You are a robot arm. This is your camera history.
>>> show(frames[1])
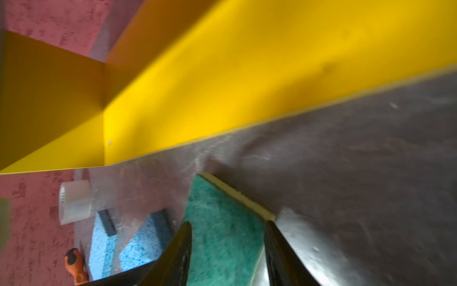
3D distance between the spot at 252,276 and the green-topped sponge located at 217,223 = 0.04 m
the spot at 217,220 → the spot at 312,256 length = 0.06 m
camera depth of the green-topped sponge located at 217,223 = 0.12 m
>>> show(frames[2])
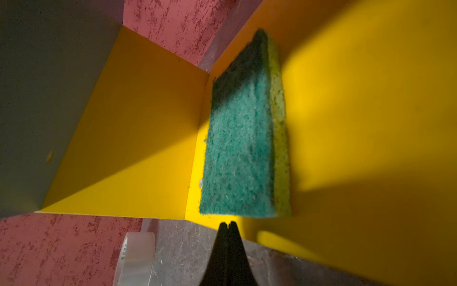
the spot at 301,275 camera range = 0.08 m
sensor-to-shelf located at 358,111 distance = 0.06 m
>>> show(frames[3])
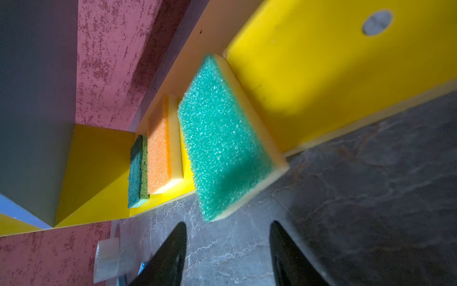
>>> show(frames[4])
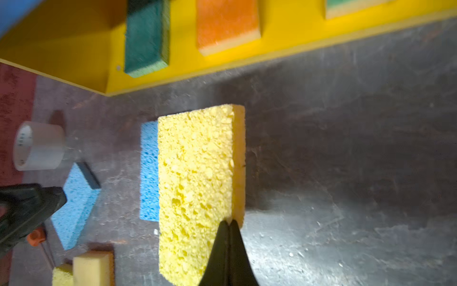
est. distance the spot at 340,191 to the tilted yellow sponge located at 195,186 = 0.12 m
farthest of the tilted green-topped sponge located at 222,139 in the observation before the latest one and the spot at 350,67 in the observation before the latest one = the tilted green-topped sponge located at 222,139 in the observation before the latest one
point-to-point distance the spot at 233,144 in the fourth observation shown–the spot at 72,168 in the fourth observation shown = 0.35 m
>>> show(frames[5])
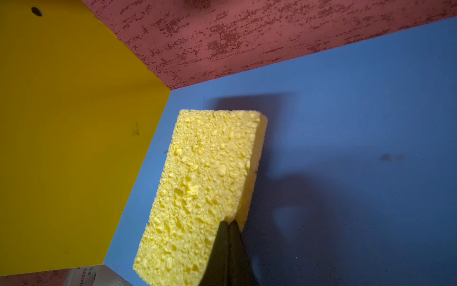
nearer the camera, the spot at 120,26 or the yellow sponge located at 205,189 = the yellow sponge located at 205,189
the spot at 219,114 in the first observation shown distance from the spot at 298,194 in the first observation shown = 0.08 m
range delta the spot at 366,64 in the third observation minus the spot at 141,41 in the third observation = -0.29 m
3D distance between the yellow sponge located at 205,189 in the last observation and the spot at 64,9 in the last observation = 0.19 m
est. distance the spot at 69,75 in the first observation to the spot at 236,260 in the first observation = 0.38 m
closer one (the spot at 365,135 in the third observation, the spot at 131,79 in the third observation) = the spot at 365,135 in the third observation
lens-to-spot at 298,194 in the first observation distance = 0.10 m
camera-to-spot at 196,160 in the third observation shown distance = 0.13 m
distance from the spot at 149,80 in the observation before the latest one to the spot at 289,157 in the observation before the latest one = 0.21 m
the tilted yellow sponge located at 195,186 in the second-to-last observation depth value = 0.10 m
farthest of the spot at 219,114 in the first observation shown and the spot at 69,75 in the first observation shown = the spot at 69,75 in the first observation shown
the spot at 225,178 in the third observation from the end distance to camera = 0.11 m
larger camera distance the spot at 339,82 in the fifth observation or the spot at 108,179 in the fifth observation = the spot at 108,179 in the fifth observation
